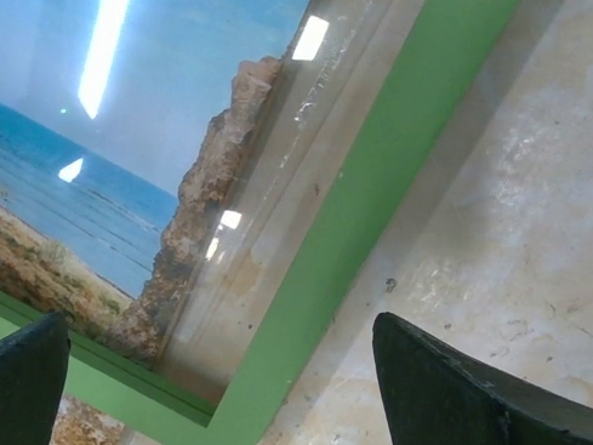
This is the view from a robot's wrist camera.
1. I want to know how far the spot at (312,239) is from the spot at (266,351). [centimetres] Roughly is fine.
Around 5 cm, point to point.
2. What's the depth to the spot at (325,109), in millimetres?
179 mm, roughly.
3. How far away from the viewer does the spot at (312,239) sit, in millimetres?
I'd say 179 mm.
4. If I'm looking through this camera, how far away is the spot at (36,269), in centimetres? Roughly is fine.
Somewhere near 22 cm.
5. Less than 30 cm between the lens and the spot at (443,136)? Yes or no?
yes
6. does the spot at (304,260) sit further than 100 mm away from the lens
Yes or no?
yes
